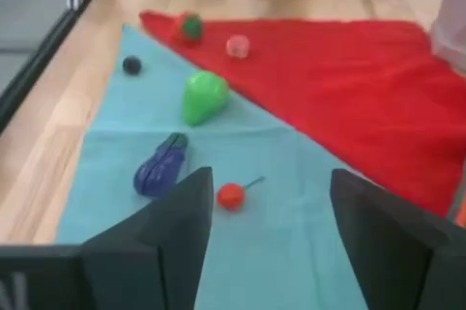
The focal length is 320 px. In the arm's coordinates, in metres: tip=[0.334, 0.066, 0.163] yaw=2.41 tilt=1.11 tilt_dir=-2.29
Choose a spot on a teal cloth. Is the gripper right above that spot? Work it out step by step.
Teal cloth: at (276, 267)
Spot straight below the gripper: below the image
Error right in the image ≈ 0.011 m
Error up in the image ≈ 0.034 m
Image right, in the arm's axes = (cos(yaw), sin(yaw)) = (cos(2.41), sin(2.41)) = (-0.744, 0.668)
Image up, in the arm's axes = (-sin(yaw), cos(yaw)) = (-0.668, -0.744)
Move = error right × image right + error up × image up = 0.011 × (-0.744, 0.668) + 0.034 × (-0.668, -0.744) = (-0.031, -0.018) m
New position = tip + move = (0.334, 0.066) + (-0.031, -0.018) = (0.303, 0.048) m
Length of the move = √((-0.031)² + (-0.018)²) = 0.036 m
Lined up (within 0.02 m)? 0.036 ≥ 0.02, so no
